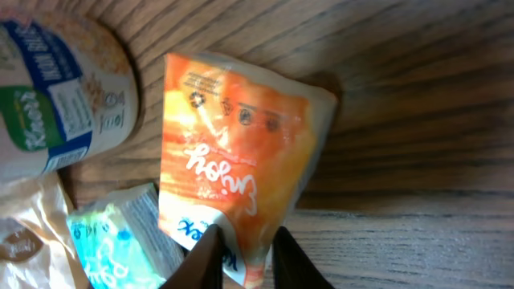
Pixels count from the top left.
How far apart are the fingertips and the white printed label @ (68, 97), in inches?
3.3 inches
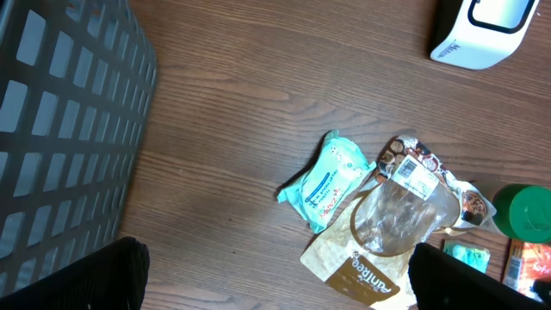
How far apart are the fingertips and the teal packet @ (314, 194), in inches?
10.3 inches
